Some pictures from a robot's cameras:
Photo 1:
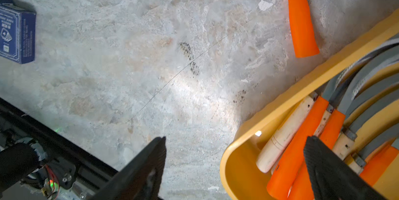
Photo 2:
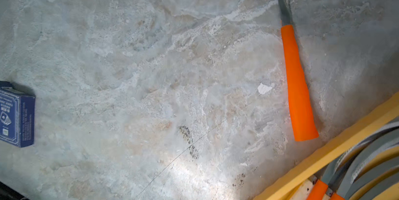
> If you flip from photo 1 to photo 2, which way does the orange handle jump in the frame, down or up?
Down
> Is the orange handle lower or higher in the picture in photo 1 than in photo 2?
Higher
